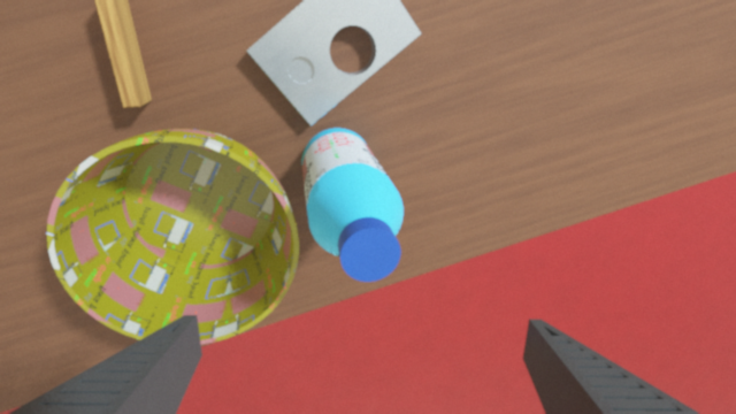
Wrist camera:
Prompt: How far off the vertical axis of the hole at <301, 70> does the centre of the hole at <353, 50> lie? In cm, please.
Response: 3.9

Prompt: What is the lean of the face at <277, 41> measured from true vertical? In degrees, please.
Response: 90

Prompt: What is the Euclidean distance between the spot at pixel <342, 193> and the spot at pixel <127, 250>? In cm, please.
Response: 19.7

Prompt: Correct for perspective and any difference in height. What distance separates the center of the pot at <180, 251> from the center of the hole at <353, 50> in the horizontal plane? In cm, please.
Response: 16.6

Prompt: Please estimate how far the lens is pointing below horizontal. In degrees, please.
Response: 65

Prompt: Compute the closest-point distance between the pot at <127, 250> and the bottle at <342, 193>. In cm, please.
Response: 1.0

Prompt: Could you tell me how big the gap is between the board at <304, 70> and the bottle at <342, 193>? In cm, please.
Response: 1.1

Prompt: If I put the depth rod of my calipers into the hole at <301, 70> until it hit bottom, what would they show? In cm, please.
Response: 0.3

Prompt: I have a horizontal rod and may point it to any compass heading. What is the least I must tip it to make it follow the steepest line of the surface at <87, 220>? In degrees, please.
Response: 79

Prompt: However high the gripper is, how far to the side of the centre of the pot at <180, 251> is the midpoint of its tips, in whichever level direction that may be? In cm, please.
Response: 10.0

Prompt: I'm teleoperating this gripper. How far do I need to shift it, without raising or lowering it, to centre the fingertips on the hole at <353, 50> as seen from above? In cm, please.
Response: 8.3

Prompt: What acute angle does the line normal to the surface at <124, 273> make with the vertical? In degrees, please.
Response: 78

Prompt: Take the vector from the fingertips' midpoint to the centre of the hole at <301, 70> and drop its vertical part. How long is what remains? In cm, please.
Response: 6.7

